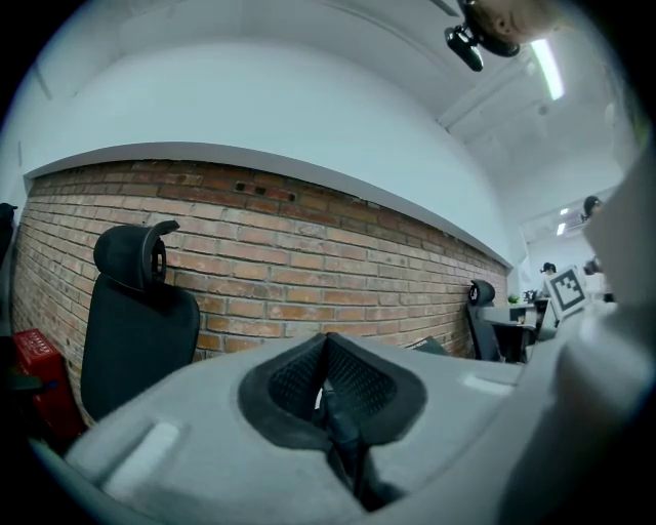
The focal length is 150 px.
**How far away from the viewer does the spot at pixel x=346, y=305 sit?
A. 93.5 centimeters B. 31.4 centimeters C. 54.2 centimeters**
C

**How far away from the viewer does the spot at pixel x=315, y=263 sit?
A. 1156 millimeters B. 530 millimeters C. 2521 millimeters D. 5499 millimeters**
B

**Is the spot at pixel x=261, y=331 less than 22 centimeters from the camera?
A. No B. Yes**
A

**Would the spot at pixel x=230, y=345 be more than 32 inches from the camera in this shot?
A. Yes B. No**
B

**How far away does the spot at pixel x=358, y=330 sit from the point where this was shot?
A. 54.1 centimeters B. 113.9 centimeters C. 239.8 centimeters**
A

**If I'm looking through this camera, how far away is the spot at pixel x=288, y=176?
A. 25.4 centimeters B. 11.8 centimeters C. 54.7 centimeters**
C

